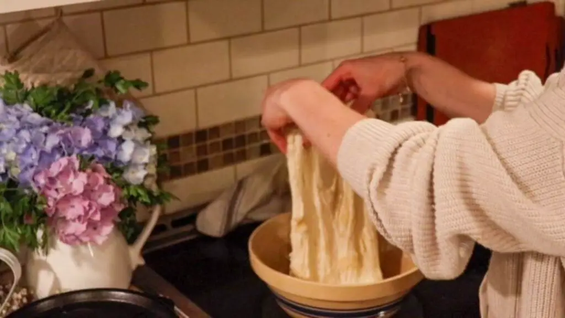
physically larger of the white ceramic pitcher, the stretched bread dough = stretched bread dough
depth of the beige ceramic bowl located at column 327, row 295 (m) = 1.8
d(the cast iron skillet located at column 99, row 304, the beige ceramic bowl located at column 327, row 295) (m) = 0.3
